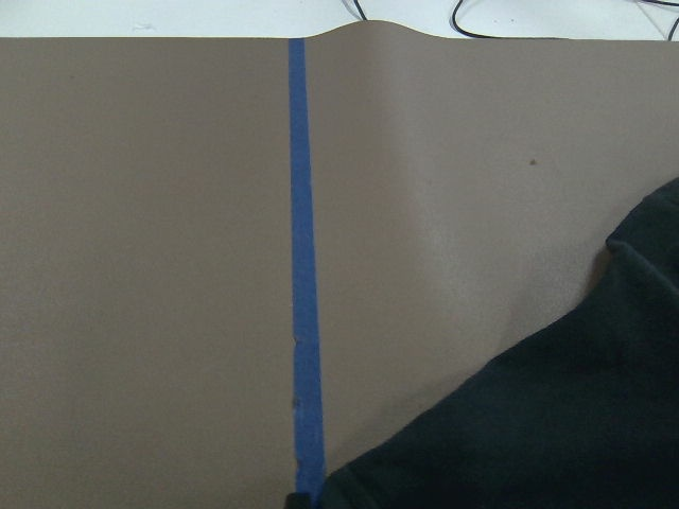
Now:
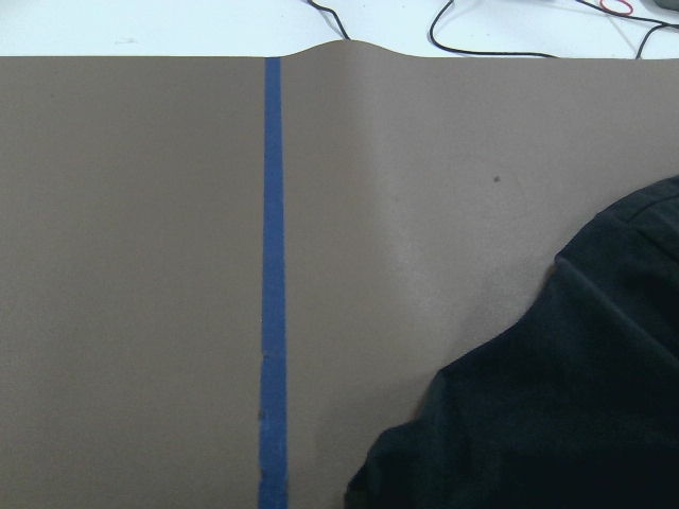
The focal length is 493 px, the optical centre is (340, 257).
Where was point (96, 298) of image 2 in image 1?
[122, 281]
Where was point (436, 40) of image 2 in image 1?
[459, 26]
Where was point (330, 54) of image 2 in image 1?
[356, 35]
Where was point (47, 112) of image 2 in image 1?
[69, 93]
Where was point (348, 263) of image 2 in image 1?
[381, 247]
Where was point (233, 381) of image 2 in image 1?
[266, 367]
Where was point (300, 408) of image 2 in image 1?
[336, 396]
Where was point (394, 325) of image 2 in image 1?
[431, 311]
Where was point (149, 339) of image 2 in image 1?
[177, 323]
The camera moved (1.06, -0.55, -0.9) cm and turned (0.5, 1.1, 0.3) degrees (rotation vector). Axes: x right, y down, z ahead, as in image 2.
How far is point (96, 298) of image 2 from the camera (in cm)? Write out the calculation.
Same point in image 1: (122, 281)
Lens distortion: small
With the camera's turn undone = (122, 281) rotated by (-0.5, -1.1, -0.3) degrees = (111, 287)
Parallax in x = 111 − 96 = 15 px
Pixels from centre = 111 − 340 = -229 px
Depth = (focal length × move right − pixels from centre × move ahead) ÷ parallax = (493 × 1.06 − (-229) × (-0.9)) ÷ 15 = (522.58 − 206.1) ÷ 15 = 316.48 ÷ 15 = 21.1 cm
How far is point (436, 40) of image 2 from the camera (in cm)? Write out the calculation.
Same point in image 1: (459, 26)
Lens distortion: small
With the camera's turn undone = (459, 26) rotated by (-0.5, -1.1, -0.3) degrees = (447, 32)
Parallax in x = 447 − 436 = 11 px
Pixels from centre = 447 − 340 = 107 px
Depth = (focal length × move right − pixels from centre × move ahead) ÷ parallax = (493 × 1.06 − 107 × (-0.9)) ÷ 11 = (522.58 − (-96.3)) ÷ 11 = 618.88 ÷ 11 = 56.3 cm
